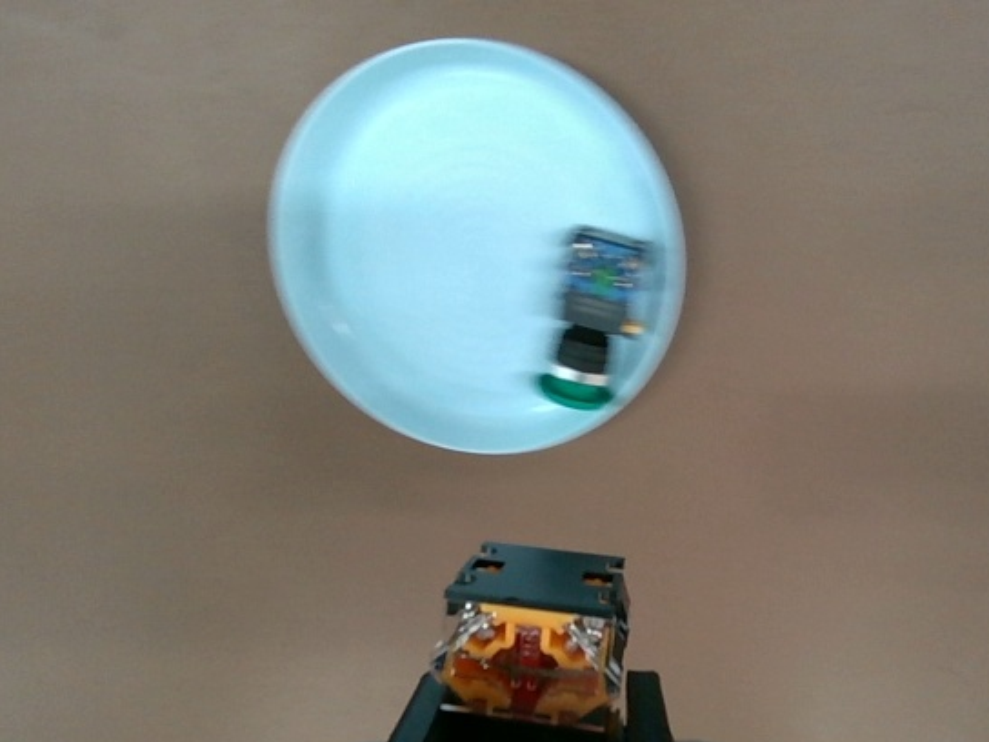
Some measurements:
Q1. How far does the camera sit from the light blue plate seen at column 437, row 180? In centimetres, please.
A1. 31.8cm

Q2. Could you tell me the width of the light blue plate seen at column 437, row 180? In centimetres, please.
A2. 18.7cm

